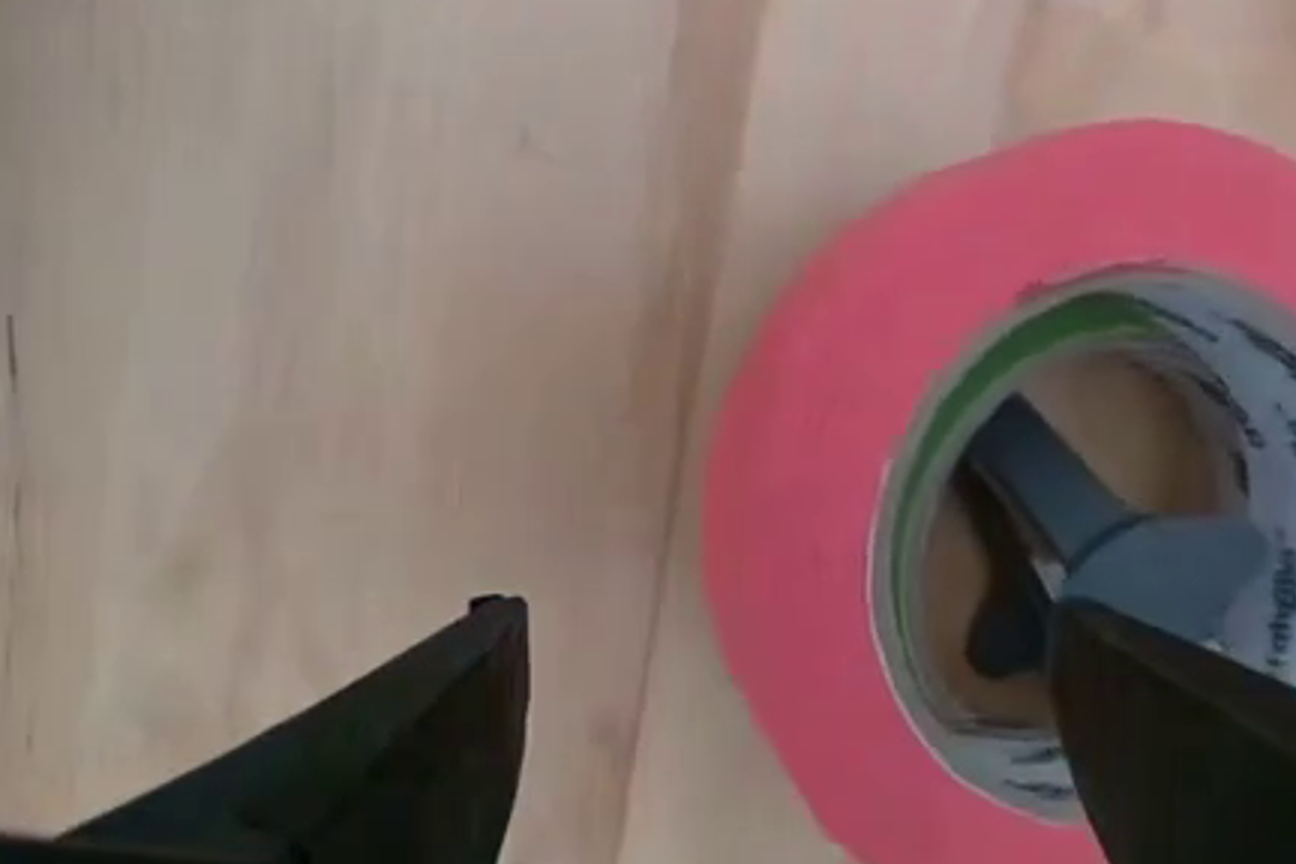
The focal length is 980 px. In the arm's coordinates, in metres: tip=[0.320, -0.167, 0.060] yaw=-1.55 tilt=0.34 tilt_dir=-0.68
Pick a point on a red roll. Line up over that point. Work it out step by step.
Red roll: pixel (799, 472)
Spot straight below the gripper: (755, 613)
Error right in the picture ~ 0.005 m
Error up in the picture ~ 0.019 m
Picture right, in the arm's axes = (cos(yaw), sin(yaw)) = (cos(-1.55), sin(-1.55)) = (0.021, -1.000)
Picture up, in the arm's axes = (-sin(yaw), cos(yaw)) = (1.000, 0.021)
Move = error right * picture right + error up * picture up = 0.005 * (0.021, -1.000) + 0.019 * (1.000, 0.021) = (0.019, -0.005) m
Goal = tip + move = (0.320, -0.167) + (0.019, -0.005) = (0.339, -0.172) m
Length of the move = sqrt(0.019**2 + (-0.005)**2) = 0.01965 m
Lined up before the move (within 0.02 m)? 0.01965 < 0.02, so yes
